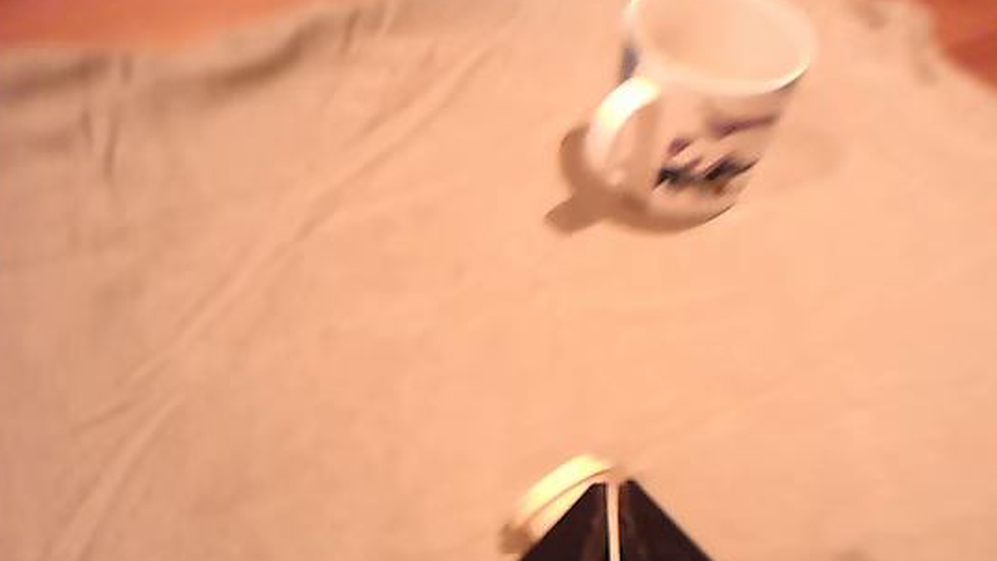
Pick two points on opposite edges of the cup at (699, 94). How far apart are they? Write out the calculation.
Real size ≈ 7.1 cm
Endpoints: (623, 56), (771, 130)
Size in pixels = √((771 - 623)² + (130 - 56)²) = 165 px
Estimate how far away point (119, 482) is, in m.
0.274
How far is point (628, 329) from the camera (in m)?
0.350
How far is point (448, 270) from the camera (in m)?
0.355
